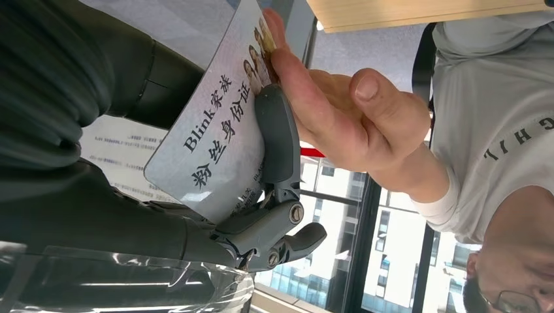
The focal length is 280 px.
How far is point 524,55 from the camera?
0.585 meters

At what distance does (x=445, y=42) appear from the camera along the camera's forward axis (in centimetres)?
70.2

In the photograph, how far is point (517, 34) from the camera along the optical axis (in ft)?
1.835
